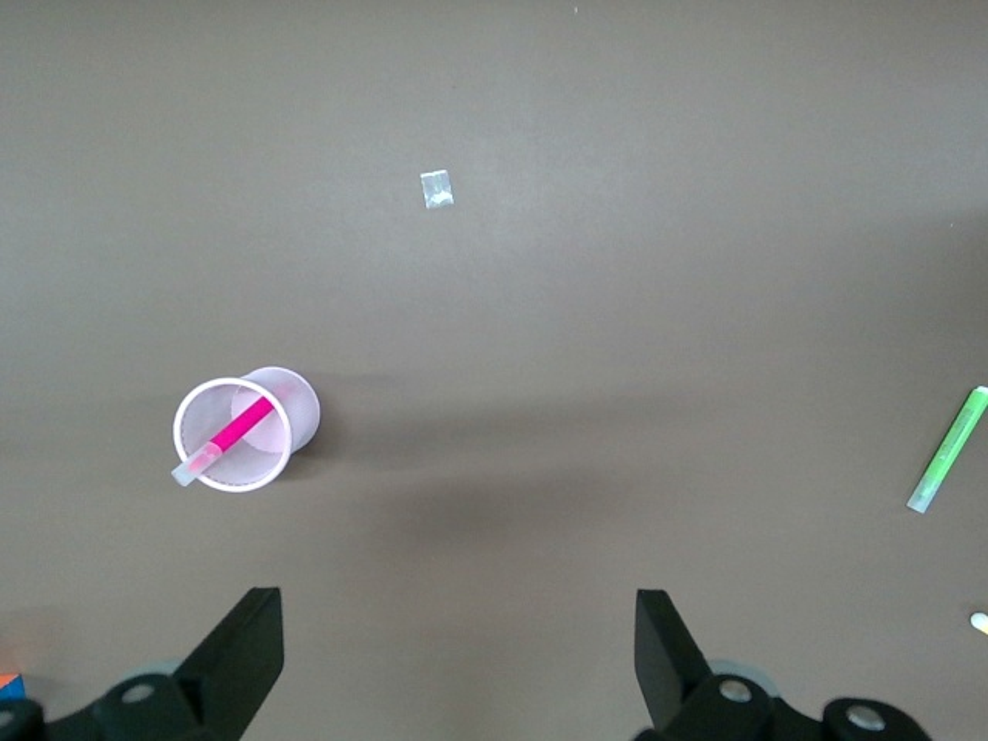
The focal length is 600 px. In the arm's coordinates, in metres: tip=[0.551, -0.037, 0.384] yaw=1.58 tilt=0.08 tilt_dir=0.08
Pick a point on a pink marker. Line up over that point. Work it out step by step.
Pink marker: at (193, 466)
Going straight down, the gripper lands at: (485, 373)
Gap right in the picture ≈ -0.220 m
Gap up in the picture ≈ -0.049 m
Picture right, in the arm's axes = (cos(yaw), sin(yaw)) = (cos(1.58), sin(1.58)) = (-0.009, 1.000)
Picture up, in the arm's axes = (-sin(yaw), cos(yaw)) = (-1.000, -0.009)
Move = gap right × picture right + gap up × picture up = -0.220 × (-0.009, 1.000) + (-0.049) × (-1.000, -0.009) = (0.051, -0.220) m
Goal = tip + move = (0.551, -0.037) + (0.051, -0.220) = (0.602, -0.257) m
Distance to move = √(0.051² + (-0.220)²) = 0.226 m
Lined up before moving (within 0.02 m)? 0.226 ≥ 0.02, so no
